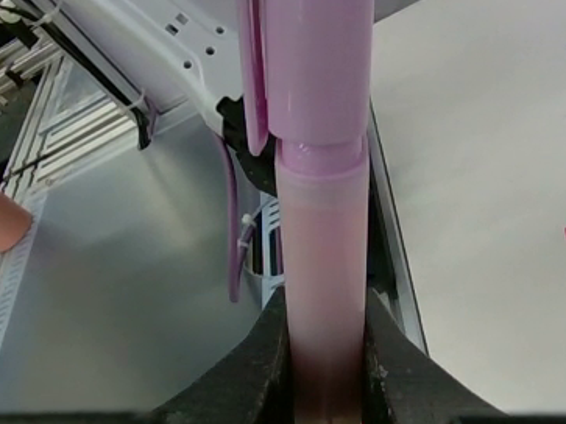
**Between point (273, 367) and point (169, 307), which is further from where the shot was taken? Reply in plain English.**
Looks like point (169, 307).

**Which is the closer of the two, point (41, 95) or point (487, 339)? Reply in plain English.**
Point (487, 339).

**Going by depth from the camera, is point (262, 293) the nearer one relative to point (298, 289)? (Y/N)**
N

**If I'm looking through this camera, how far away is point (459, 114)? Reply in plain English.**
Close to 52.9 cm.

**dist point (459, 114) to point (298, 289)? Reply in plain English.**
I'd say 46.2 cm.

